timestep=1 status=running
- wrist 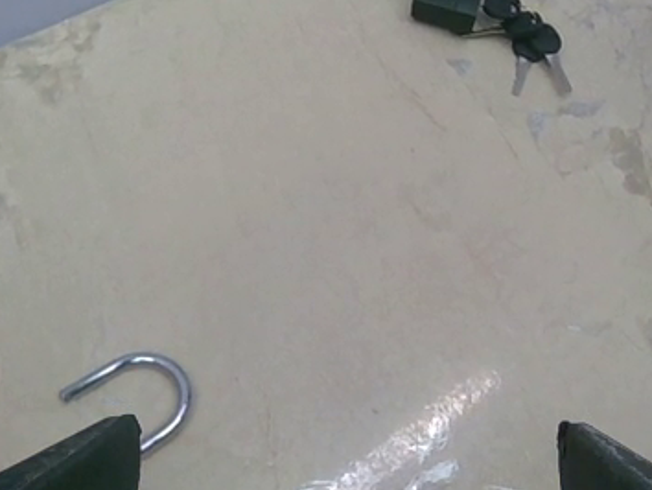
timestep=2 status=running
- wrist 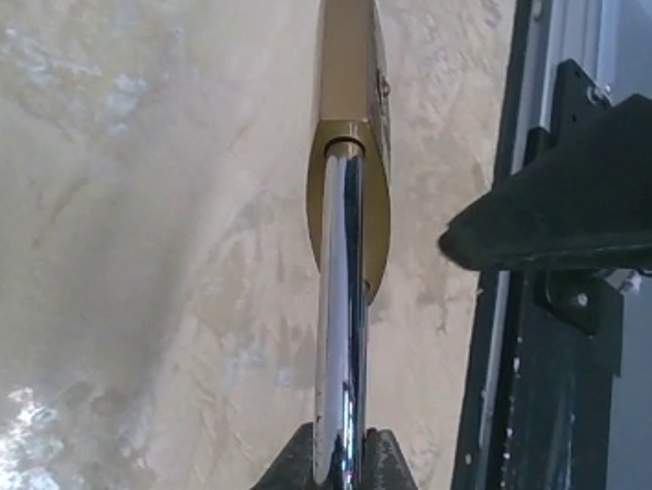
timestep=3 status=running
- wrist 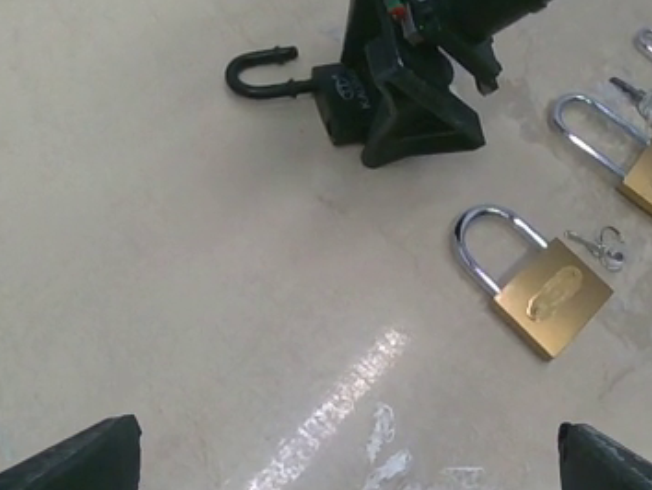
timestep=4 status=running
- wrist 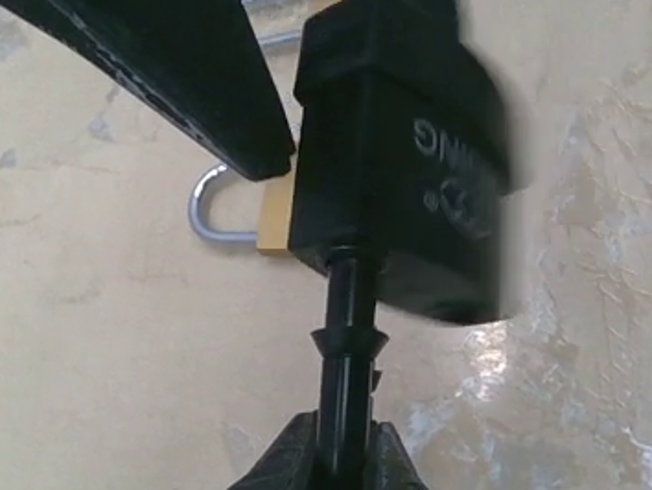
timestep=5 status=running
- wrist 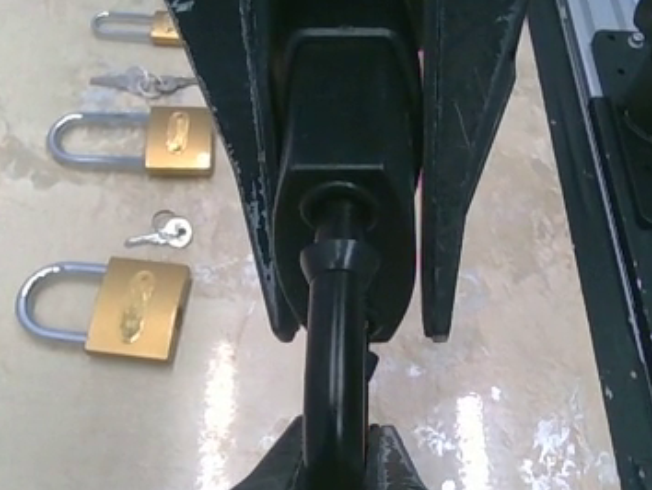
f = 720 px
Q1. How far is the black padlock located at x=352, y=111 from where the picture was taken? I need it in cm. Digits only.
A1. 12.6

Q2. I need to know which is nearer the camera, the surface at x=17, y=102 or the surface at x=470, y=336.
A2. surface at x=470, y=336

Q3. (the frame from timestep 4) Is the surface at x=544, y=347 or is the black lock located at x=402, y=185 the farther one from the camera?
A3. surface at x=544, y=347

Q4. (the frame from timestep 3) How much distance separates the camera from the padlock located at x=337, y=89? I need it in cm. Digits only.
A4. 45.7

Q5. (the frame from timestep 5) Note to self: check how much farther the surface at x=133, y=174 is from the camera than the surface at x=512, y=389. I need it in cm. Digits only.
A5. 7.9

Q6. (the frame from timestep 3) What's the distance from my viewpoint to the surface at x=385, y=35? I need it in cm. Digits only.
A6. 35.1

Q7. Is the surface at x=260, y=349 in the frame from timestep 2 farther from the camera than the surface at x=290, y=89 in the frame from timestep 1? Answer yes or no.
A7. No.

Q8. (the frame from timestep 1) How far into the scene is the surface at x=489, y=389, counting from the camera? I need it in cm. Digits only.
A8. 41.3

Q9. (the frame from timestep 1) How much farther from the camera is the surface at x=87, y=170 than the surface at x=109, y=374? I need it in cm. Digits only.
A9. 6.5

